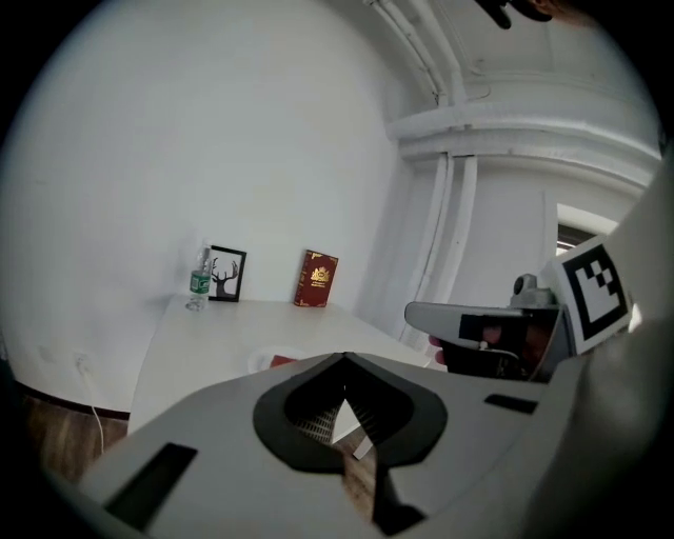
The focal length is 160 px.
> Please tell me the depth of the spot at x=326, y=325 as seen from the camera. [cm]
60.2
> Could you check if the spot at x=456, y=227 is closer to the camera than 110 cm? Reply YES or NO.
YES
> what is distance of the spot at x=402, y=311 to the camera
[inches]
36.7
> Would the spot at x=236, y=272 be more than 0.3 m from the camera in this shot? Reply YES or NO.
YES
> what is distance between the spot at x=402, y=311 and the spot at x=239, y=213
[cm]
98.6
